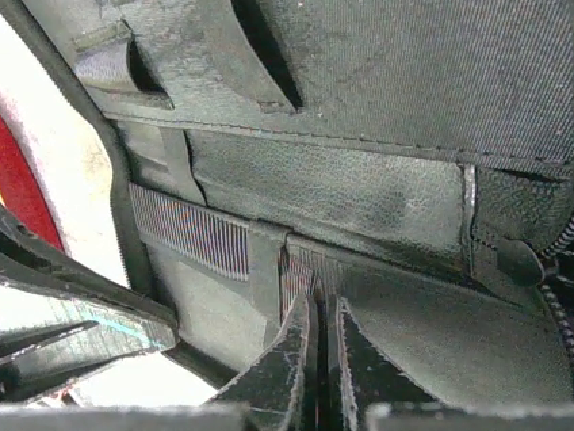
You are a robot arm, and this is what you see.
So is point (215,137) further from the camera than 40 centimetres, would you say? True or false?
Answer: false
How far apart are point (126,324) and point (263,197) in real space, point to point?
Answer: 10.1 centimetres
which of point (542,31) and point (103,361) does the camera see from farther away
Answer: point (103,361)
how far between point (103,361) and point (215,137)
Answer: 12.3 centimetres
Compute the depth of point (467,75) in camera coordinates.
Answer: 10.6 centimetres
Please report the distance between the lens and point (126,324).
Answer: 24.1 centimetres
